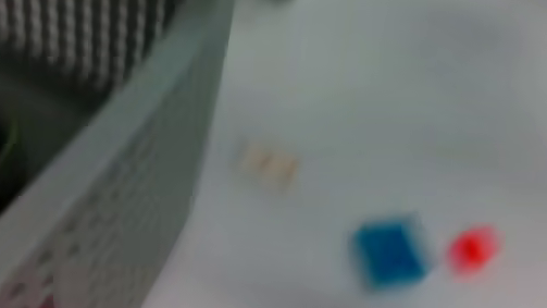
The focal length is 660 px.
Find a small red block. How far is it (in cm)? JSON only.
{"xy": [471, 249], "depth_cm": 37.1}
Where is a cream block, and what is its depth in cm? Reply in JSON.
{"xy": [270, 163], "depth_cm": 38.5}
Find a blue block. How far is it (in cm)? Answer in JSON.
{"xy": [389, 254], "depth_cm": 35.3}
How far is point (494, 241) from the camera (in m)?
0.390
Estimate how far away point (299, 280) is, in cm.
34.0
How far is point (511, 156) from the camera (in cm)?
44.7
